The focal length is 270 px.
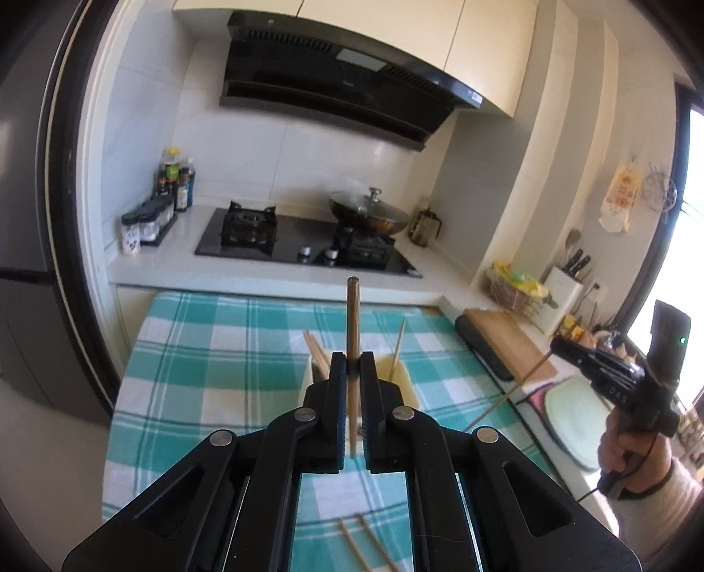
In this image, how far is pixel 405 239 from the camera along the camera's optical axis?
51.80 inches

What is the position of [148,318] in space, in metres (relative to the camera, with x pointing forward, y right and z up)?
(0.491, -0.456, -0.062)

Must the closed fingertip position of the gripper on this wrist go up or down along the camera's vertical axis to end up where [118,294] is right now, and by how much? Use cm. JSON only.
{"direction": "up", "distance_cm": 2.8}

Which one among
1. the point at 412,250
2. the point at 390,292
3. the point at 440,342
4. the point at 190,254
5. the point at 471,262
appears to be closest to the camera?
the point at 190,254

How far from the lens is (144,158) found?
60.9 cm

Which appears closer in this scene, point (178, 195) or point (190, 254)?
point (190, 254)

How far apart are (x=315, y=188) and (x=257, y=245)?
1.566 feet

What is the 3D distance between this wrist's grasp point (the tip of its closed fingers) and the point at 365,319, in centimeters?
60.9

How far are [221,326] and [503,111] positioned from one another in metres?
1.214

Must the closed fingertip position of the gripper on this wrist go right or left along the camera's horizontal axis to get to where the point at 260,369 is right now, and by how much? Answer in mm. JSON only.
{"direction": "left", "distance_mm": 176}

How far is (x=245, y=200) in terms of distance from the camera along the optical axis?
1067 mm

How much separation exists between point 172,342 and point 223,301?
185 millimetres

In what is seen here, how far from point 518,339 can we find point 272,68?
47.30 inches

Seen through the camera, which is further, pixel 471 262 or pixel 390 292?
pixel 471 262

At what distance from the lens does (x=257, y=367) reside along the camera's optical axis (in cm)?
50.1

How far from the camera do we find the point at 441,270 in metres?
1.087

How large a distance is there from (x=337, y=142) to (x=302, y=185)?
24.2 centimetres

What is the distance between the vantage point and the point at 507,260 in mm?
1035

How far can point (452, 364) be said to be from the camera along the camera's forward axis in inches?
26.45

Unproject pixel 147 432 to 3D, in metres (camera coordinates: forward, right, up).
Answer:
(0.298, -0.321, -0.223)

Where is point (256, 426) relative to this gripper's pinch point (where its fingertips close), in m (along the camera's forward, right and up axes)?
(0.262, -0.155, -0.188)

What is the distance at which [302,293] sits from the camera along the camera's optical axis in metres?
0.716

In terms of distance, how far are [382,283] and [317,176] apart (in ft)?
1.992

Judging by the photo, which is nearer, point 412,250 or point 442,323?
point 442,323

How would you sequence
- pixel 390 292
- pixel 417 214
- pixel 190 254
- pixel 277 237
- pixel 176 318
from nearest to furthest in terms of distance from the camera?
pixel 176 318
pixel 190 254
pixel 390 292
pixel 277 237
pixel 417 214

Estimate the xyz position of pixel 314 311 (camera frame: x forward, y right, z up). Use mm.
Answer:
(703, -92, -51)

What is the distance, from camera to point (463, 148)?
107.8 cm
